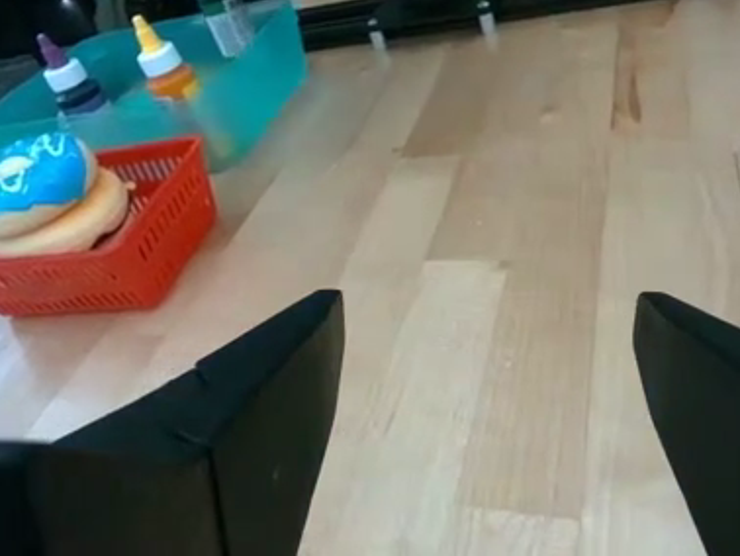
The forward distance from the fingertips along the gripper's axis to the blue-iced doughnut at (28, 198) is 9 inches.
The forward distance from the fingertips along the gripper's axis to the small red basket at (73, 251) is 9 inches.
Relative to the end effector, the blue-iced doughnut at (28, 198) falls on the left.
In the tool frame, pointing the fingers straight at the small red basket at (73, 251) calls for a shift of 8 inches left and 3 inches down.
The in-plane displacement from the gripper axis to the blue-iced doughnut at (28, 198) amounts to 9 inches left and 2 inches down.
